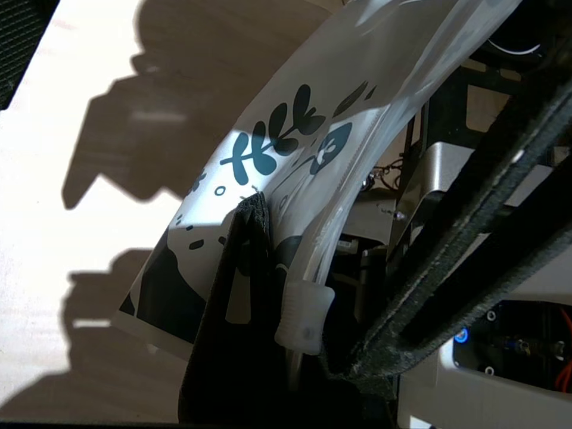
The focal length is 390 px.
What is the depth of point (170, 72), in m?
0.240
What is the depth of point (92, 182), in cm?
21.7
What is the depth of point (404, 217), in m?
0.406
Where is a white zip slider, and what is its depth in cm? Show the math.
Position in the image: (304, 318)
Edge pixels: (294, 351), (312, 282)
Span in the image = sqrt((312 - 294)^2 + (351 - 282)^2) = 71 px
Real span ≈ 1.4 cm
Distance = focal length * real span / span in the image = 390 * 1.4 / 71 = 7.7 cm
